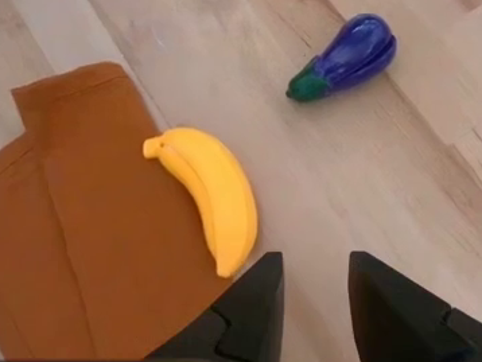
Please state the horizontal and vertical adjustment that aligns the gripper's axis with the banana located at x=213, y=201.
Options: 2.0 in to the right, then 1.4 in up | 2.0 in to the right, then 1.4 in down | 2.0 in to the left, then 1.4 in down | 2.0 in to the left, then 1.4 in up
2.0 in to the left, then 1.4 in down
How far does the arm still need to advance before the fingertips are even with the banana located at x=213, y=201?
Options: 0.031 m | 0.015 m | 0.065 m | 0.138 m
0.138 m
